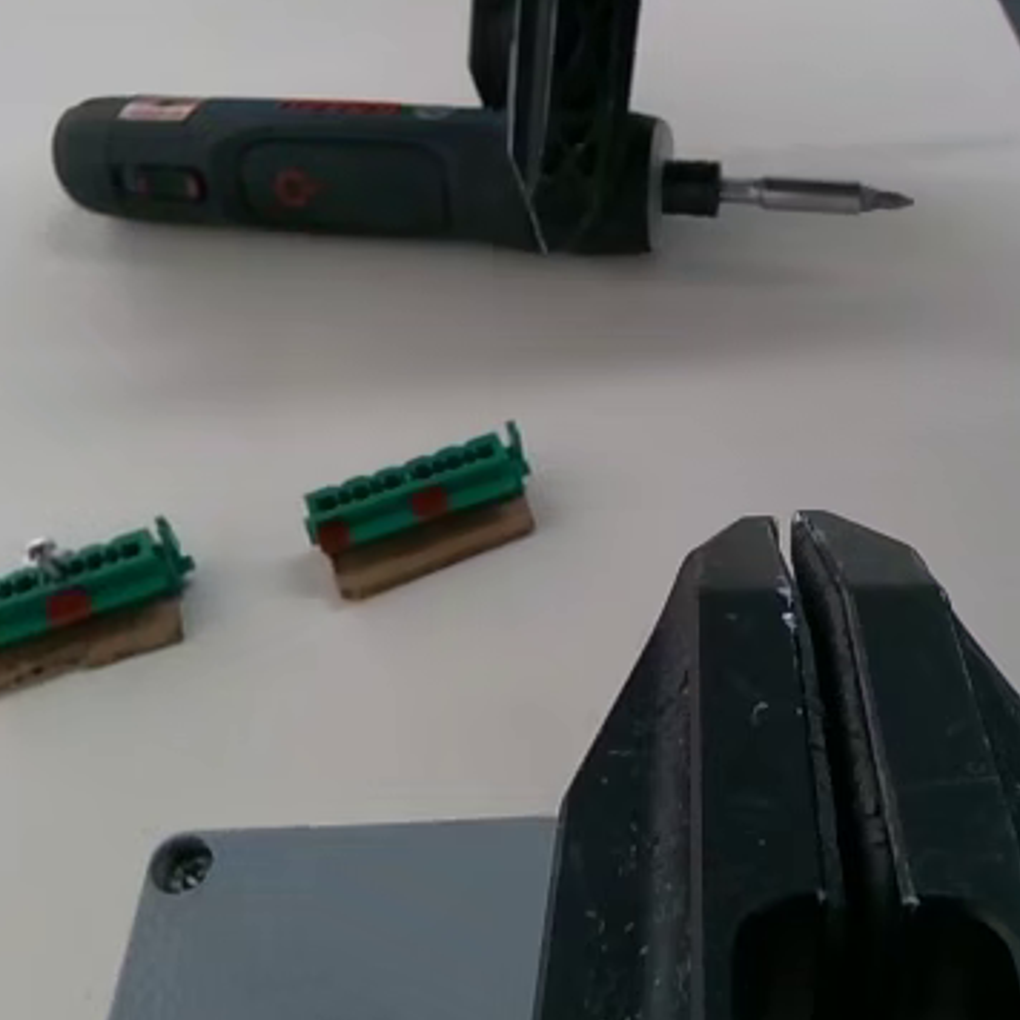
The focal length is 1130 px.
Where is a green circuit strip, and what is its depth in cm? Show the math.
Pixel: (468, 477)
Endpoints: (307, 531), (523, 456)
Apparent size = √((523 − 307)² + (531 − 456)²) = 229 px
Real size ≈ 4.6 cm
Depth = focal length × real size / apparent size = 1130 × 4.6 / 229 = 22.7 cm
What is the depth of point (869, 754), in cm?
6.4
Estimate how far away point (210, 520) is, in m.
0.244
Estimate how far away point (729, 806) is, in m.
0.062
